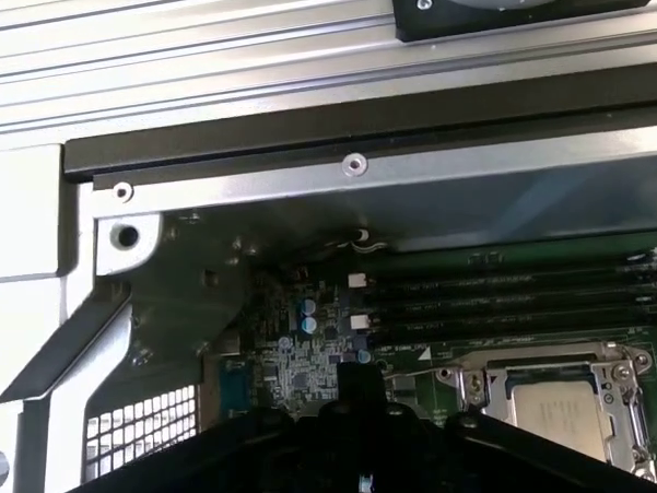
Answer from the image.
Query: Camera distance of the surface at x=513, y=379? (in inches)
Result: 8.2 inches
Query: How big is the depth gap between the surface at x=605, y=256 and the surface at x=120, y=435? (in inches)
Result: 3.2 inches
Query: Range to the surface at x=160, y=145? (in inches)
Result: 3.6 inches
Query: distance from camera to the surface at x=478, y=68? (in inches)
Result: 10.6 inches
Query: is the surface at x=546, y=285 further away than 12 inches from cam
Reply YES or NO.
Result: NO
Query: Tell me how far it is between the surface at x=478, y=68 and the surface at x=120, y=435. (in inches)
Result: 10.6 inches
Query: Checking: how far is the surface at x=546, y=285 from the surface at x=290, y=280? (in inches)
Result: 5.2 inches
